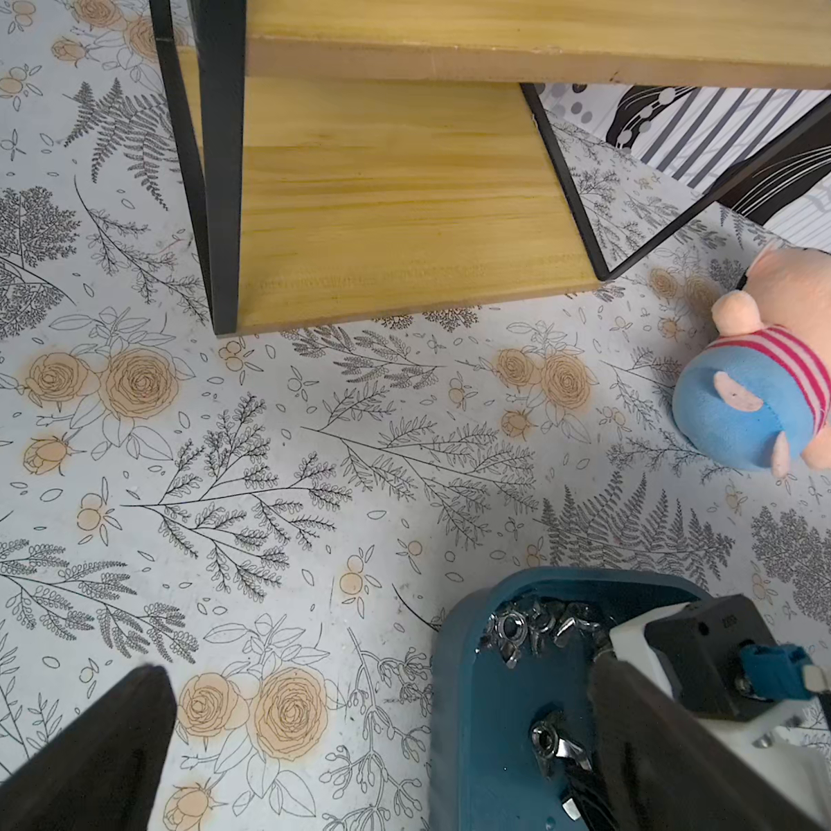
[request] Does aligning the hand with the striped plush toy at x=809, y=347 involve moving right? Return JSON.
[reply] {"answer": true}
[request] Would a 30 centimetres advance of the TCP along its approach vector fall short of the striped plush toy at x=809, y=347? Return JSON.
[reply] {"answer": false}
